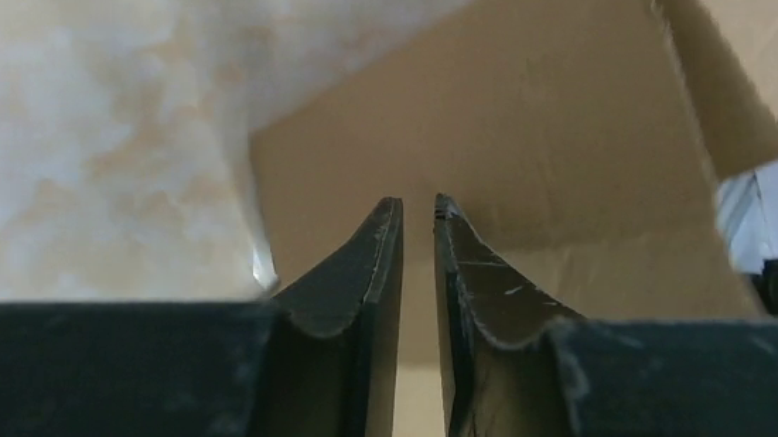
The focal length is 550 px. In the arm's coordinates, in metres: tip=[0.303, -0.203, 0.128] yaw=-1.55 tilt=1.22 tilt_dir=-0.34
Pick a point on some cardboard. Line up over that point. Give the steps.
Cardboard: pixel (649, 64)
Where the gripper would land: (230, 224)
Gap right in the image ≈ 0.004 m
Gap up in the image ≈ 0.026 m
Image right, in the arm's axes = (cos(yaw), sin(yaw)) = (cos(-1.55), sin(-1.55)) = (0.021, -1.000)
Image up, in the arm's axes = (-sin(yaw), cos(yaw)) = (1.000, 0.021)
Move = gap right * image right + gap up * image up = 0.004 * (0.021, -1.000) + 0.026 * (1.000, 0.021) = (0.026, -0.003) m
Target = tip + move = (0.303, -0.203) + (0.026, -0.003) = (0.329, -0.206) m
Length of the move = sqrt(0.026^2 + (-0.003)^2) = 0.026 m
Lined up already (within 0.02 m)? 0.026 >= 0.02, so no
